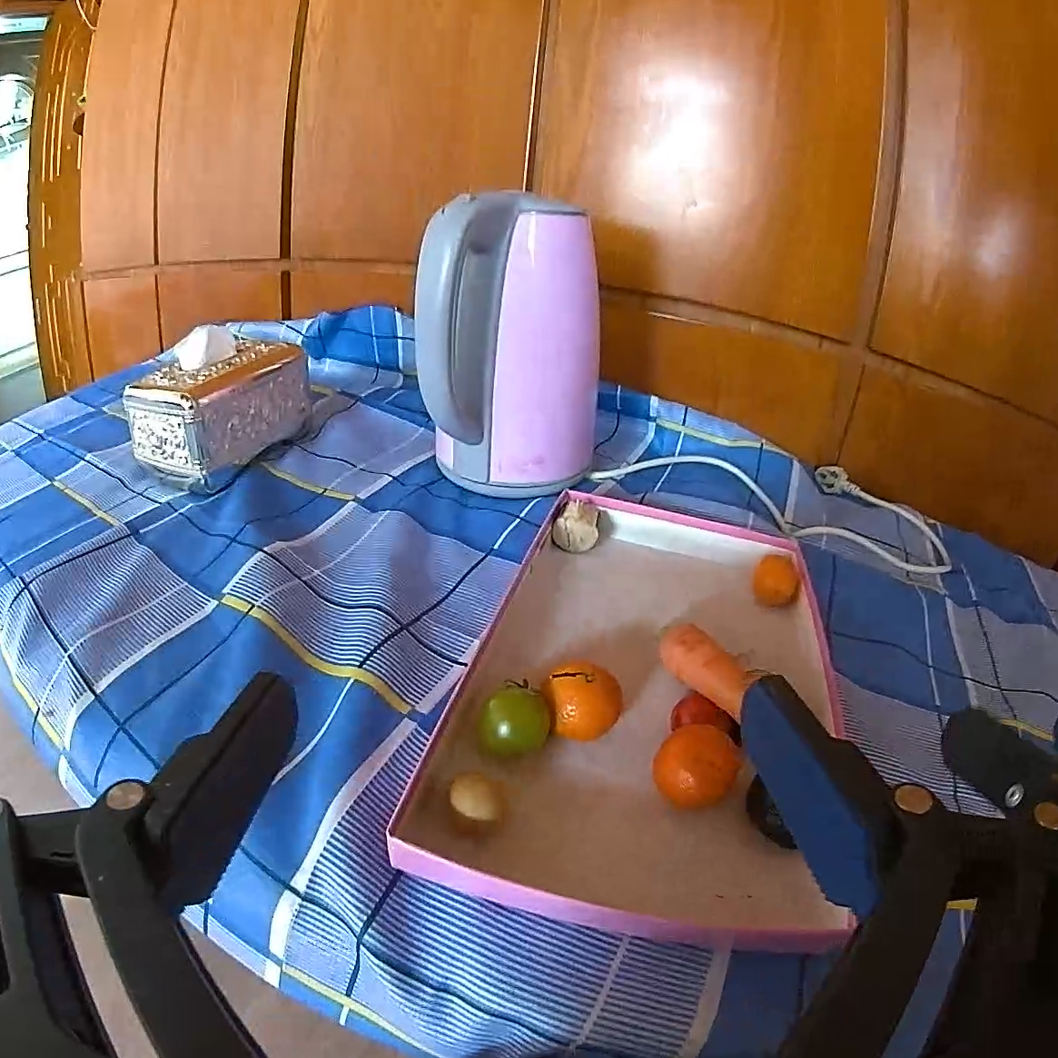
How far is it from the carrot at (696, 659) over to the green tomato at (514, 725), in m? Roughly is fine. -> 0.10 meters.
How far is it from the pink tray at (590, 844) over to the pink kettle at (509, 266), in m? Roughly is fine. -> 0.36 meters.
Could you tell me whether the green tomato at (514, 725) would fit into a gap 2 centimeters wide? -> No.
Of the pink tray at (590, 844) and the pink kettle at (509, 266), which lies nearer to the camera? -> The pink tray.
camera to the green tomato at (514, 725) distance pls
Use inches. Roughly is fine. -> 9 inches.
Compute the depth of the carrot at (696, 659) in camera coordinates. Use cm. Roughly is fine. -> 26 centimeters.
